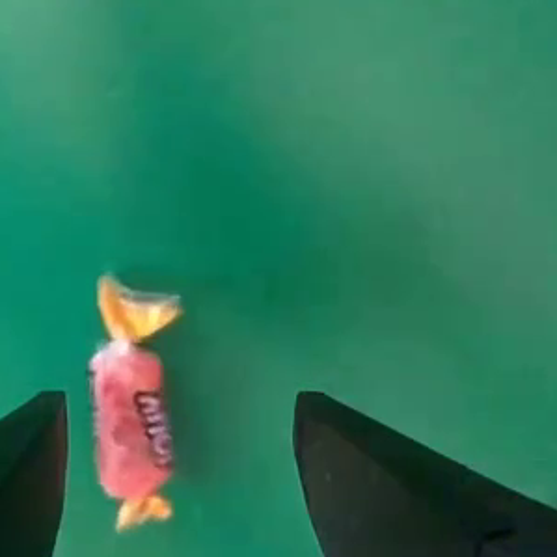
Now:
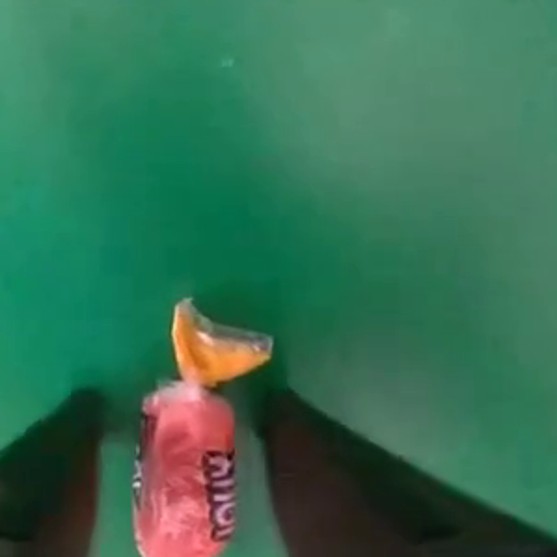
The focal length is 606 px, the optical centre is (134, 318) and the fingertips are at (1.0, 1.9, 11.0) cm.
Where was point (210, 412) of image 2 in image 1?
[137, 362]
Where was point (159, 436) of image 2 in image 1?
[100, 386]
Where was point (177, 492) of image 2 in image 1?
[120, 430]
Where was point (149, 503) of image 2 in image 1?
[101, 443]
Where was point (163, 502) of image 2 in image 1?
[110, 440]
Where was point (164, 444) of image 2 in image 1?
[104, 392]
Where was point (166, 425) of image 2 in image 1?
[104, 376]
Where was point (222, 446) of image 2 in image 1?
[148, 387]
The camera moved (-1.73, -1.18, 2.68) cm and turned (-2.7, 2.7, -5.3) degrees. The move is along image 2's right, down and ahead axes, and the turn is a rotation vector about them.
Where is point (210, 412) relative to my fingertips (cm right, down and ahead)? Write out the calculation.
Same point in image 1: (137, 362)
Lens distortion: small
Without the rotation = (137, 362) rotated by (2.7, -2.7, 5.3) degrees = (106, 332)
Parallax in x = 106 − 210 = -104 px
Pixels from centre = 106 − 134 = -28 px
Depth = (focal length × move right − pixels from centre × move ahead) / parallax = (606 × (-1.73) − (-28) × 2.68) / (-104) = (-1048.38 − (-75.04)) / (-104) = -973.34 / (-104) = 9.4 cm
Right of the camera = (x − centre x) × depth / focal length = (210 − 134) × 9.4 / 606 = 1.2 cm
Down from the camera = (y − centre y) × depth / focal length = (412 − 318) × 9.4 / 606 = 1.5 cm
From the fingertips = (right, down, depth) − fingertips = (1.2, 1.5, 9.4) − (1.0, 1.9, 11.0) = (0.2, -0.4, -1.6) cm
Would the fingertips close on that exact spot? yes
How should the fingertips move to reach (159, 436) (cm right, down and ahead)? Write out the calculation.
Same point in image 1: (100, 386)
Lens distortion: small
Without the rotation = (100, 386) rotated by (2.7, -2.7, 5.3) degrees = (67, 353)
Parallax in x = 67 − 159 = -92 px
Pixels from centre = 67 − 134 = -67 px
Depth = (focal length × move right − pixels from centre × move ahead) / parallax = (606 × (-1.73) − (-67) × 2.68) / (-92) = (-1048.38 − (-179.56)) / (-92) = -868.82 / (-92) = 9.4 cm
Right of the camera = (x − centre x) × depth / focal length = (159 − 134) × 9.4 / 606 = 0.4 cm
Down from the camera = (y − centre y) × depth / focal length = (436 − 318) × 9.4 / 606 = 1.8 cm
From the fingertips = (right, down, depth) − fingertips = (0.4, 1.8, 9.4) − (1.0, 1.9, 11.0) = (-0.6, -0.1, -1.6) cm
Would the fingertips close on that exact spot? yes
